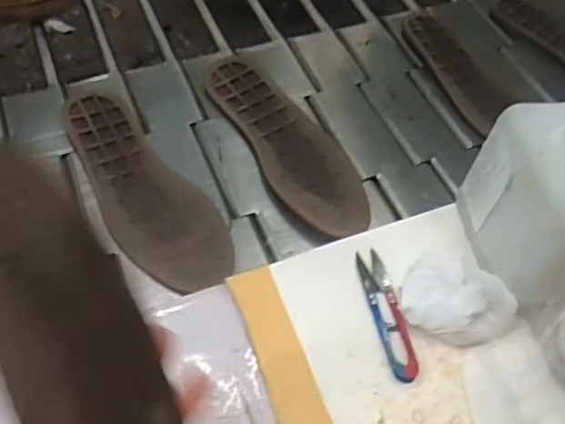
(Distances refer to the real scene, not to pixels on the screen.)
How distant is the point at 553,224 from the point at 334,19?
45.7 centimetres

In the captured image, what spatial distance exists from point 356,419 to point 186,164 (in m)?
0.294

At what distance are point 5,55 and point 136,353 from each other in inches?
31.01

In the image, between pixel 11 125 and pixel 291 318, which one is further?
pixel 11 125

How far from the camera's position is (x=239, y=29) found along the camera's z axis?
0.940m

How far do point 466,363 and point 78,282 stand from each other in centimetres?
28.4

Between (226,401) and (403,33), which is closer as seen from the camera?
(226,401)

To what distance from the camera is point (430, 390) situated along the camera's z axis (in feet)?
1.346

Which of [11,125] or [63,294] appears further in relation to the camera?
[11,125]

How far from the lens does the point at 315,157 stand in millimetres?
590

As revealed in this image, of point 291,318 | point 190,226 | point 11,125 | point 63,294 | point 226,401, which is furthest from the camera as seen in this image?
point 11,125

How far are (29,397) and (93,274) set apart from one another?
0.057 metres

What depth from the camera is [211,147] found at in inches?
23.48

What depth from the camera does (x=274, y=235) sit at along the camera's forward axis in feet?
1.786

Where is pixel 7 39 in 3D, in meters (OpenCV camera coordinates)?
(-0.413, -0.259, 0.911)

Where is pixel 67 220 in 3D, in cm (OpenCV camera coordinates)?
(-8.8, 0.4, 24.8)

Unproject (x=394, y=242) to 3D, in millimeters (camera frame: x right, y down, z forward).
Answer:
(88, 24, 478)

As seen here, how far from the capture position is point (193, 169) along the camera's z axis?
1.889 ft

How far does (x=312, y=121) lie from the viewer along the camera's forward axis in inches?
24.29

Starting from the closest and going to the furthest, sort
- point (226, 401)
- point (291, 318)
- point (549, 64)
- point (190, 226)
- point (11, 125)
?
point (226, 401) → point (291, 318) → point (190, 226) → point (11, 125) → point (549, 64)

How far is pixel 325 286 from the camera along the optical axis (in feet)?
1.476

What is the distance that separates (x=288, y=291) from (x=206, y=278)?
0.094 meters

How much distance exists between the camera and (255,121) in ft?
2.006
